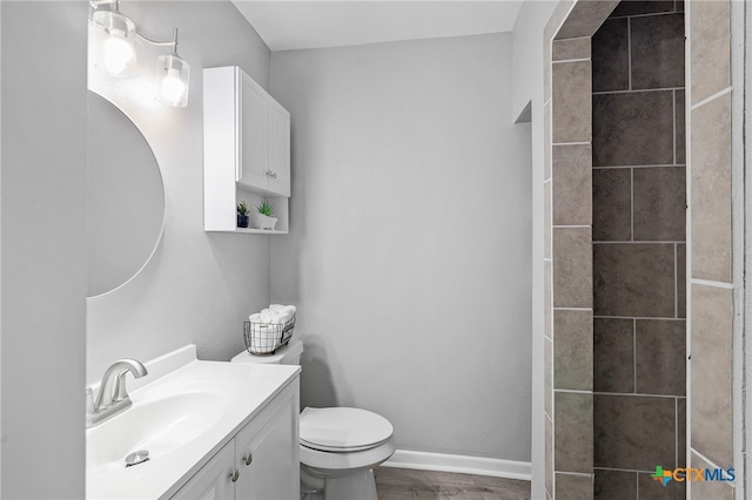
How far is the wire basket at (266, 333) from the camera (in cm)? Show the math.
Endpoints: (243, 335), (292, 335)
True size ≈ 23.0 cm
Size in pixels = 292 − 243 = 49 px
Focal length ≈ 400 px
Distance from the camera = focal length × true size ÷ size in pixels = 400 × 23.0 ÷ 49 = 187.8 cm
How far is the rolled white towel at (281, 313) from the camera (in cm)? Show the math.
Endpoints: (269, 308), (296, 308)
True size ≈ 13.5 cm
Size in pixels = 296 − 269 = 27 px
Distance from the camera = focal length × true size ÷ size in pixels = 400 × 13.5 ÷ 27 = 200.0 cm
